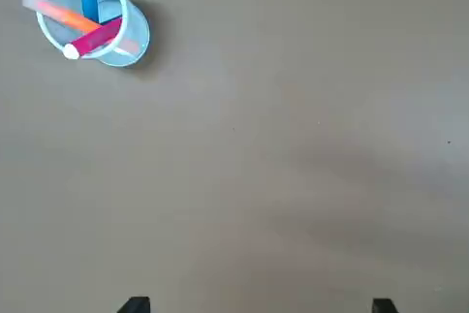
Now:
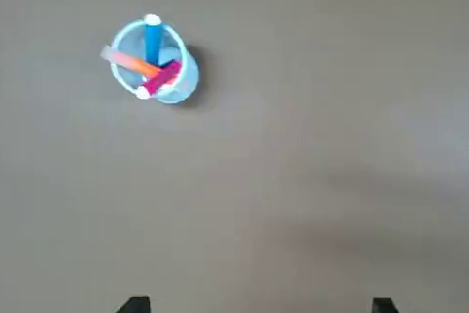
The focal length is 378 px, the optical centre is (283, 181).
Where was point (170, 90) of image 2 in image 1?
[106, 50]
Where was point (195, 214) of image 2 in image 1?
[142, 193]
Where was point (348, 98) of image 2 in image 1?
[318, 73]
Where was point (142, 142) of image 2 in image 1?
[84, 110]
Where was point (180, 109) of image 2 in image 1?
[127, 73]
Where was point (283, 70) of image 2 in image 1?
[247, 36]
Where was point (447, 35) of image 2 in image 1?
[433, 9]
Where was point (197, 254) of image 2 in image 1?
[143, 236]
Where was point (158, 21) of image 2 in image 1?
out of view
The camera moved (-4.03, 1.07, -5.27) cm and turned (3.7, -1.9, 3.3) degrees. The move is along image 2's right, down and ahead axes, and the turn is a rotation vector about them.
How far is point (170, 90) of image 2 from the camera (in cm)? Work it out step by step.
In image 1: (106, 50)
Lens distortion: small
With the camera's turn undone = (106, 50) rotated by (-3.7, 1.9, -3.3) degrees = (118, 88)
Parallax in x = 118 - 170 = -52 px
Pixels from centre = 118 - 283 = -165 px
Depth = (focal length * move right - pixels from centre * move ahead) / parallax = (378 * (-4.03) - (-165) * (-5.27)) / (-52) = (-1523.34 - 869.55) / (-52) = -2392.89 / (-52) = 46.0 cm
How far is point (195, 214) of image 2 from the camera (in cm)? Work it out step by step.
In image 1: (142, 193)
Lens distortion: small
With the camera's turn undone = (142, 193) rotated by (-3.7, 1.9, -3.3) degrees = (157, 225)
Parallax in x = 157 - 195 = -38 px
Pixels from centre = 157 - 283 = -126 px
Depth = (focal length * move right - pixels from centre * move ahead) / parallax = (378 * (-4.03) - (-126) * (-5.27)) / (-38) = (-1523.34 - 664.02) / (-38) = -2187.36 / (-38) = 57.6 cm
